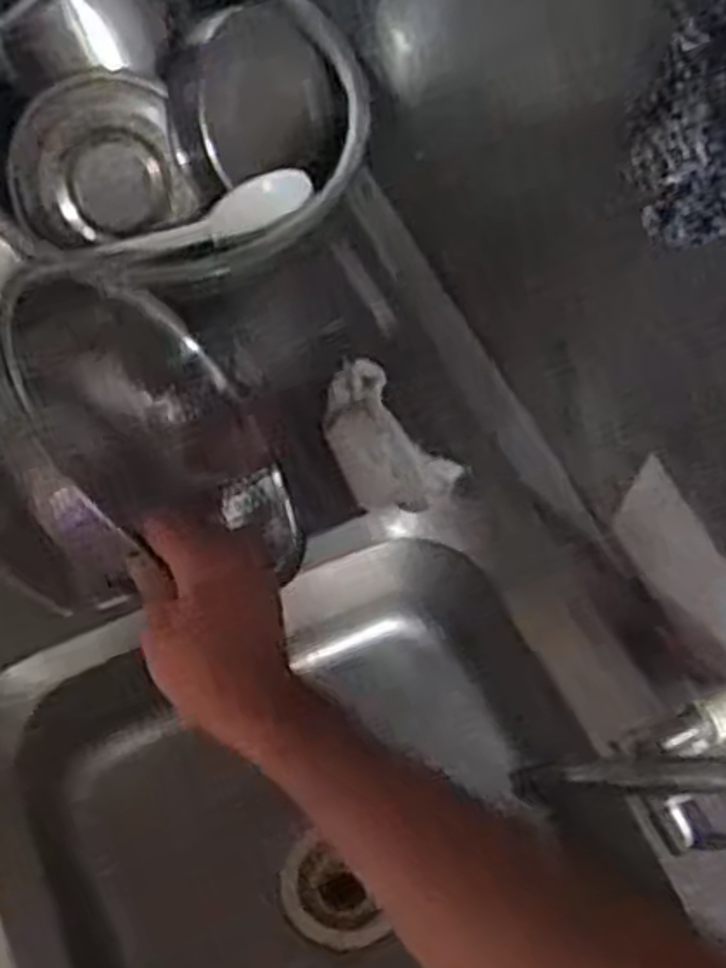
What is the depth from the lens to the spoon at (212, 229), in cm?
83.2
